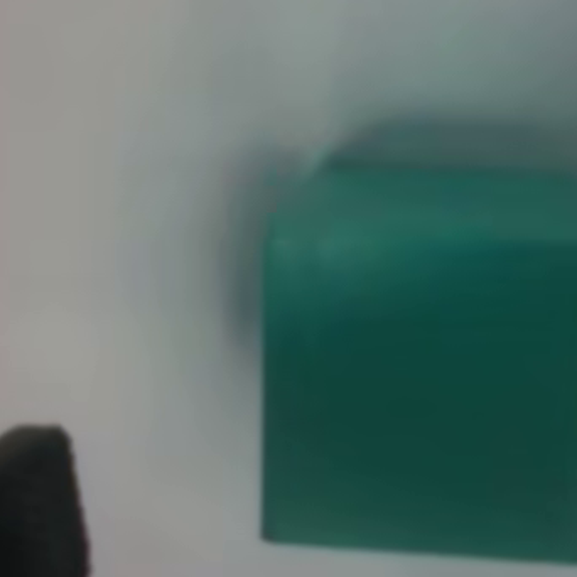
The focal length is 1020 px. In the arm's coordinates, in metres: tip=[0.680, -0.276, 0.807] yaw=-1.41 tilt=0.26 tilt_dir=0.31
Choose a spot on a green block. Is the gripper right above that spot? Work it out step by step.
Green block: pixel (436, 296)
Where the gripper would land: (463, 456)
Gap right in the image: about -0.004 m
Gap up in the image: about 0.020 m
Image right, in the arm's axes = (cos(yaw), sin(yaw)) = (cos(-1.41), sin(-1.41)) = (0.160, -0.987)
Image up, in the arm's axes = (-sin(yaw), cos(yaw)) = (0.987, 0.160)
Move = gap right * image right + gap up * image up = -0.004 * (0.160, -0.987) + 0.020 * (0.987, 0.160) = (0.019, 0.007) m
Goal = tip + move = (0.680, -0.276) + (0.019, 0.007) = (0.699, -0.269) m
Distance to move = sqrt(0.019^2 + 0.007^2) = 0.02025 m
Lined up (within 0.02 m)? 0.02025 >= 0.02, so no
